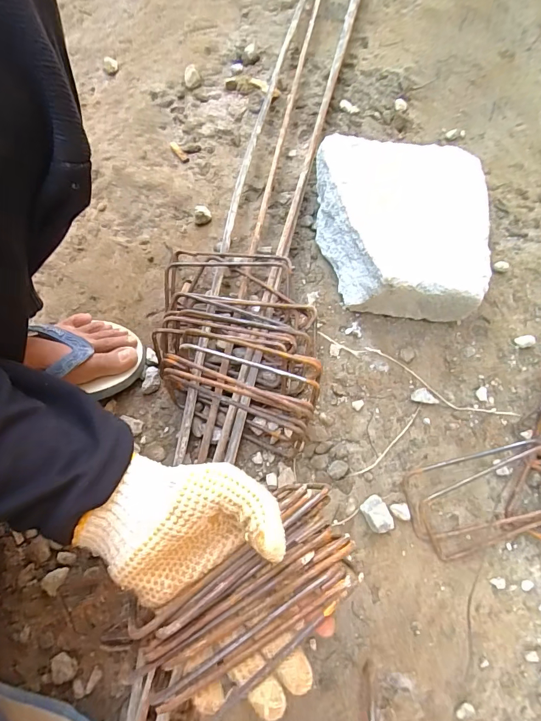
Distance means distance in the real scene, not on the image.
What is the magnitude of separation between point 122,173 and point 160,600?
21.59 inches

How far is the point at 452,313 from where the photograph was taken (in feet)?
1.42

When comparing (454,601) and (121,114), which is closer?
(454,601)

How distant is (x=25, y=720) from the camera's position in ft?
1.07

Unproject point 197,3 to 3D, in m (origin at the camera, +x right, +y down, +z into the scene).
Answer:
(-0.125, -0.607, 0.664)

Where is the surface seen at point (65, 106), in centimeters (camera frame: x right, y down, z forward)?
(-11.1, -13.7, 21.1)

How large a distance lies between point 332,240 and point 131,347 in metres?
0.27

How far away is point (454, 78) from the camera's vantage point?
0.61 m

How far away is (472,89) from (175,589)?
767 millimetres

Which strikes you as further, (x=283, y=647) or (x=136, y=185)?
(x=136, y=185)

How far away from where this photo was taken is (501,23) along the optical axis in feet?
2.05

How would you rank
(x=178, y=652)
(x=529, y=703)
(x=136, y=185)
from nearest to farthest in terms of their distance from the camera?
(x=178, y=652)
(x=529, y=703)
(x=136, y=185)

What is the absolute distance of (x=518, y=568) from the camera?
39.0cm

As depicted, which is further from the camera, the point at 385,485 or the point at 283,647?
the point at 385,485

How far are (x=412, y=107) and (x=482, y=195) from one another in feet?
0.79

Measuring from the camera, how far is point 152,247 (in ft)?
1.72

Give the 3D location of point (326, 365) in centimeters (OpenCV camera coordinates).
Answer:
(6.4, 0.5, 45.2)

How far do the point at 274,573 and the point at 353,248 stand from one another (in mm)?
334

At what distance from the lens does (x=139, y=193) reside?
55.5 cm

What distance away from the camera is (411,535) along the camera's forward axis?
399mm

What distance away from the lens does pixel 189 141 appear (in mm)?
575

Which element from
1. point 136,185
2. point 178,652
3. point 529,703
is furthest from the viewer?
point 136,185

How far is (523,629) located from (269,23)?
2.928 feet
